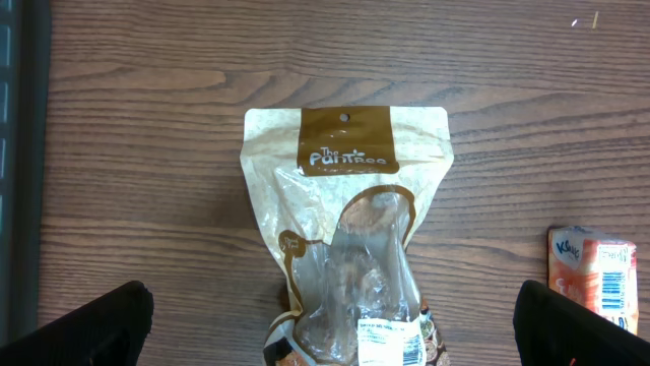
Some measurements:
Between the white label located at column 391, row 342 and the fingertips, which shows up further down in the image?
the white label located at column 391, row 342

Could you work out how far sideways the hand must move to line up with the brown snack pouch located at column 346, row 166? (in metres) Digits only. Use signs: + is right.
0.015

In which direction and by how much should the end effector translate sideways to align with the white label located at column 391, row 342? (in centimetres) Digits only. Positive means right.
4.7

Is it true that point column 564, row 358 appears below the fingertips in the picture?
yes

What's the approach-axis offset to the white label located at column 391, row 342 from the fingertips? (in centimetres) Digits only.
8.7

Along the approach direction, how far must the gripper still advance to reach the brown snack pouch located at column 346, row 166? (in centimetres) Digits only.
13.8

